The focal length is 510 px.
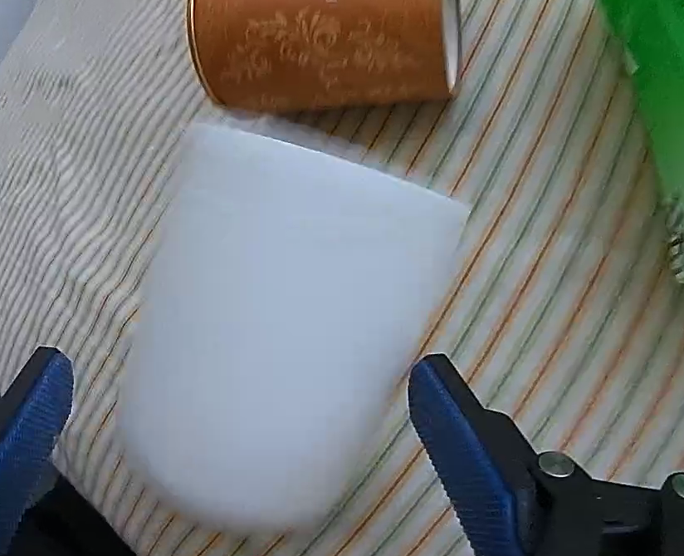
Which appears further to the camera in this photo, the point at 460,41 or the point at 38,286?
the point at 38,286

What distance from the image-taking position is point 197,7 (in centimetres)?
13.6

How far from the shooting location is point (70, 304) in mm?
218

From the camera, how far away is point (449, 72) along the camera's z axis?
13.6cm

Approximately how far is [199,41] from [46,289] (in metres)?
0.159

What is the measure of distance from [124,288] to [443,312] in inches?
5.30

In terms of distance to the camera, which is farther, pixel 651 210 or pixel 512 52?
pixel 512 52

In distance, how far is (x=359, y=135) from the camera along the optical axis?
0.179m

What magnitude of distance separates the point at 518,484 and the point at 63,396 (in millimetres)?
95

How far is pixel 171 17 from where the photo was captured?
243 millimetres

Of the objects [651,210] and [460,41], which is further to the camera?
[460,41]

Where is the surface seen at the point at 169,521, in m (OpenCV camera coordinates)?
(-0.059, 0.092, 0.168)

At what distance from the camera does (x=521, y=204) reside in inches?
5.94

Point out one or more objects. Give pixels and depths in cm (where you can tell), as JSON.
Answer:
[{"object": "white paper cup", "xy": [283, 312]}, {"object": "striped cushion", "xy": [565, 404], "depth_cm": 13.2}]

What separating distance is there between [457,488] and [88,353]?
175mm

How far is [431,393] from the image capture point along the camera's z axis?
107 millimetres

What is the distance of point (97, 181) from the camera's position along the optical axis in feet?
0.762

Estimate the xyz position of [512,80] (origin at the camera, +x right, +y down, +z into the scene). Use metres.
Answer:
(0.061, -0.065, 0.160)
